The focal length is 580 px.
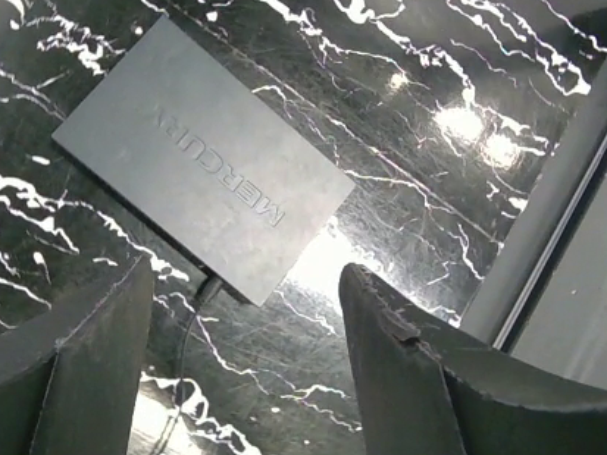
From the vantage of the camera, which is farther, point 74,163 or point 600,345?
point 600,345

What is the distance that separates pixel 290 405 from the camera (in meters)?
0.375

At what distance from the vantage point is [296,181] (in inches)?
13.89

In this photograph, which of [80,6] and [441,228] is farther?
[441,228]

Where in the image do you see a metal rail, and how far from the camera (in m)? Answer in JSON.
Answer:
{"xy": [604, 137], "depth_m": 0.448}

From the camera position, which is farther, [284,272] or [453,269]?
[453,269]

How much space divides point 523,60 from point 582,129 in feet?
0.227

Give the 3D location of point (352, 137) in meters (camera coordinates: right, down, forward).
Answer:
(0.032, -0.061, 0.390)

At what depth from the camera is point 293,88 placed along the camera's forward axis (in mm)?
380

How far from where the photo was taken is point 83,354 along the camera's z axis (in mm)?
91

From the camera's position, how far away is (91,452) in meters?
0.098

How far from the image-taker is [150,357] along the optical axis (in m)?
0.351

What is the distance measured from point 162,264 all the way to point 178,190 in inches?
2.05

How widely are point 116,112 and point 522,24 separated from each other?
0.990ft

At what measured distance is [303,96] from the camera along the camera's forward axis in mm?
382

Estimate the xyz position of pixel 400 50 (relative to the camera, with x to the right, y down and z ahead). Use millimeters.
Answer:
(67, -124, 402)

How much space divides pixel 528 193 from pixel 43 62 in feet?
1.126

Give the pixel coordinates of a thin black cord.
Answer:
[200,298]

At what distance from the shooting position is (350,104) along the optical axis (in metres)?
0.391
